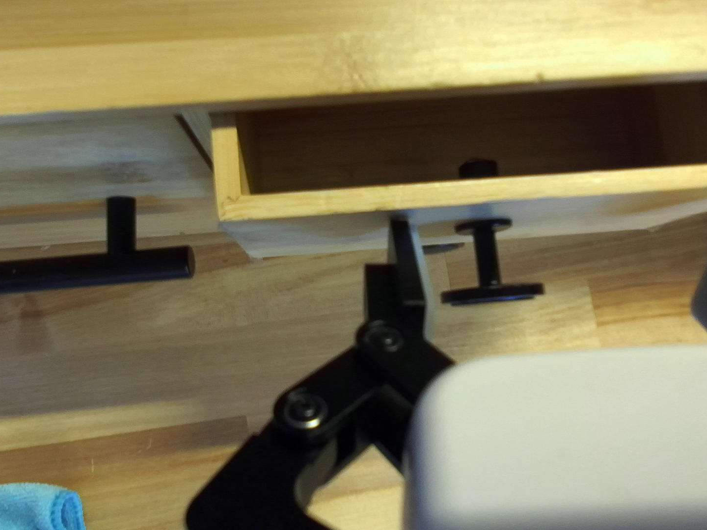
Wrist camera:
- the point at (298,88) camera distance: 12cm
- farther item, the point at (254,318) vs the point at (367,112): the point at (254,318)
- the black bar handle at (33,266) distance from viewpoint: 18cm
- the point at (243,60) vs the point at (668,397) nearer camera: the point at (668,397)
